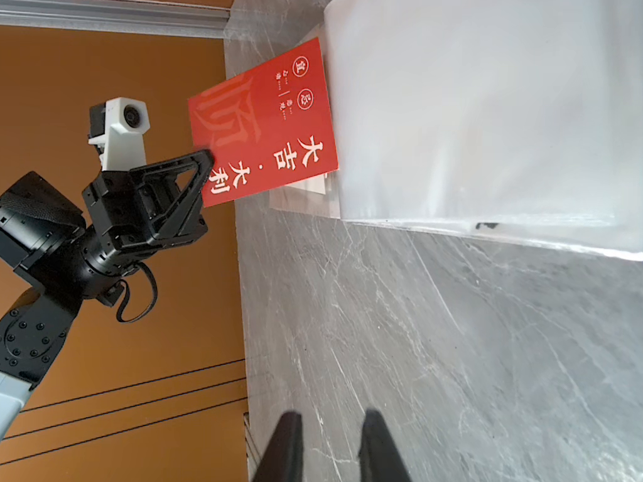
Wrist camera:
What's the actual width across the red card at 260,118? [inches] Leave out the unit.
3.6
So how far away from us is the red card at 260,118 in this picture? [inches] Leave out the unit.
13.3
